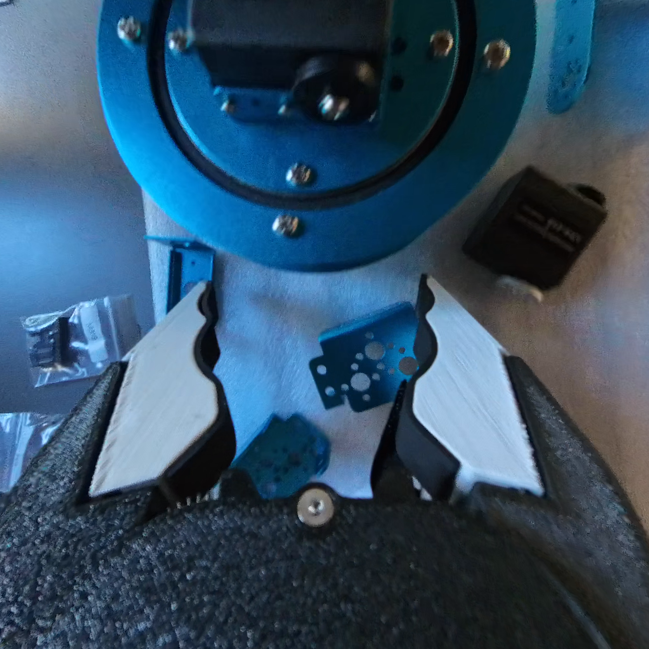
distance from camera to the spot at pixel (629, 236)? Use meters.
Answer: 0.15 m
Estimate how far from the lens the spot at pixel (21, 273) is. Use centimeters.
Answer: 17 cm
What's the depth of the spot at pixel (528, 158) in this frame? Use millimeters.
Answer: 151 mm
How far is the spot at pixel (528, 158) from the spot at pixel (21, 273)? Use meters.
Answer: 0.27 m
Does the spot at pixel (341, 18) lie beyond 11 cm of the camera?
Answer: nope
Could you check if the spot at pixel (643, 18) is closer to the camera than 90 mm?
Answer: nope
